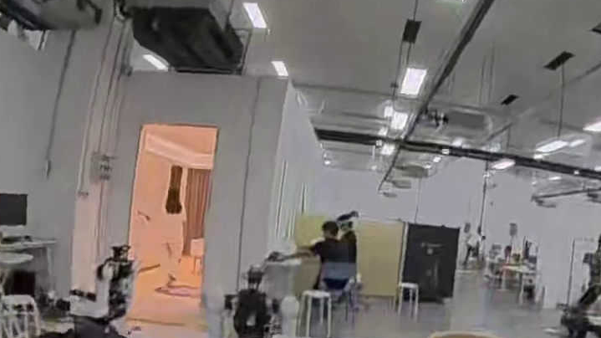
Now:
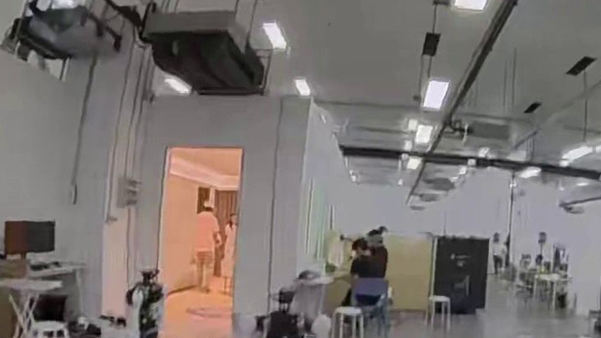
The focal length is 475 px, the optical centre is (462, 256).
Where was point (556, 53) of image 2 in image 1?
[535, 46]
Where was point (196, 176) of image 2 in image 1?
[170, 153]
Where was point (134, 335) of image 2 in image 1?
[103, 310]
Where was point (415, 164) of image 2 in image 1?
[390, 150]
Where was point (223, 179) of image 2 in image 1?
[197, 157]
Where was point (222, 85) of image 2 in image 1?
[200, 63]
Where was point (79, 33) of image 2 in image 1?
[60, 4]
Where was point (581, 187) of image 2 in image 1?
[553, 181]
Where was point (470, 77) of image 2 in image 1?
[448, 66]
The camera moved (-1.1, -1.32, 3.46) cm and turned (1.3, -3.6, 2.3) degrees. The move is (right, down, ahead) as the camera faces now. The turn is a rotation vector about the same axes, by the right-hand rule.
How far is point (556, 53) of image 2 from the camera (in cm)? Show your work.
Same point in image 1: (535, 46)
Lens distortion: too large to triangulate
Depth by eye ≈ 849.5 cm
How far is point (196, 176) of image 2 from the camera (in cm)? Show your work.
Same point in image 1: (170, 153)
Lens distortion: too large to triangulate
Depth by eye ≈ 587.7 cm
